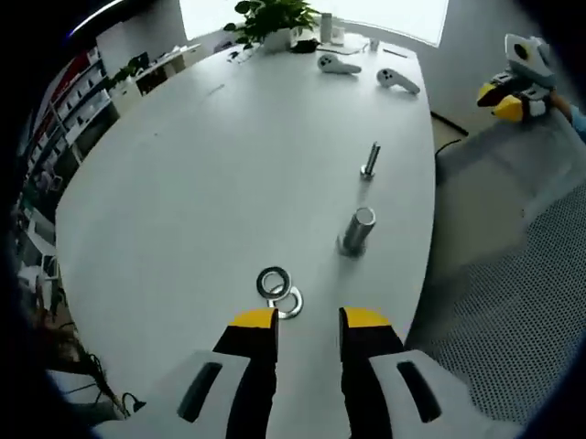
In the depth comparison of the spot at pixel (439, 190) and the spot at pixel (287, 89), the closer one is the spot at pixel (439, 190).
In the depth comparison of the spot at pixel (305, 379) and the spot at pixel (339, 134), the closer one is the spot at pixel (305, 379).
In the depth comparison of the spot at pixel (218, 102) and the spot at pixel (411, 138), the closer one is the spot at pixel (411, 138).
The estimated depth of the spot at pixel (348, 94) from the camera is 38 centimetres.
The spot at pixel (305, 379) and the spot at pixel (287, 89) sit about 55 centimetres from each other.
